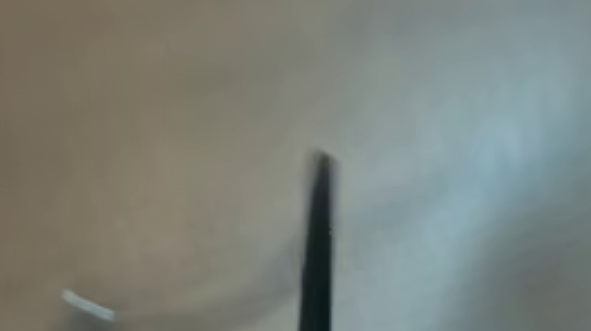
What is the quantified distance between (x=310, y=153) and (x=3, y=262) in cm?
21.1

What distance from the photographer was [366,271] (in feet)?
1.319

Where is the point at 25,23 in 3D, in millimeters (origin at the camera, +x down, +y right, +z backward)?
(-90, -170, -464)

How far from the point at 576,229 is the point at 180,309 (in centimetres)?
22.8

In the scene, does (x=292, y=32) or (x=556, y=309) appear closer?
(x=556, y=309)

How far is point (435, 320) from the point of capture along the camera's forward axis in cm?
39.1

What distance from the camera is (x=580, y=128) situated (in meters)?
0.374

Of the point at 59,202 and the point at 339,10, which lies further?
the point at 59,202

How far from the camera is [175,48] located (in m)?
0.436

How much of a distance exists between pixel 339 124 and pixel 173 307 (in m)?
0.146

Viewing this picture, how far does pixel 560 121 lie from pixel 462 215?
0.235 ft

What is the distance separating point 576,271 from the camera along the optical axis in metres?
0.373

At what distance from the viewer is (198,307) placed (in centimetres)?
42.8

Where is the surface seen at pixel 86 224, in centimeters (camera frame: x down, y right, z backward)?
(3.6, -12.7, -44.9)

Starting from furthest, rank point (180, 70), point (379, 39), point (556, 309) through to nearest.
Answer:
point (180, 70) → point (379, 39) → point (556, 309)

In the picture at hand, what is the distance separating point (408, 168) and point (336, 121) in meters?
0.048

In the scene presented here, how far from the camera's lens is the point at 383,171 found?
401 mm

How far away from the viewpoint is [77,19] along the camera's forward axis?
0.454 meters

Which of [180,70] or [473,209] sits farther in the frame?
[180,70]

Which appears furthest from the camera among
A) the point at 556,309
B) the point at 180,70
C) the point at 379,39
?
the point at 180,70

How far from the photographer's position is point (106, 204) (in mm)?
445

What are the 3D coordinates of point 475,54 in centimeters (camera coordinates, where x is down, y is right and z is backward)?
(-6.0, 9.8, -38.9)
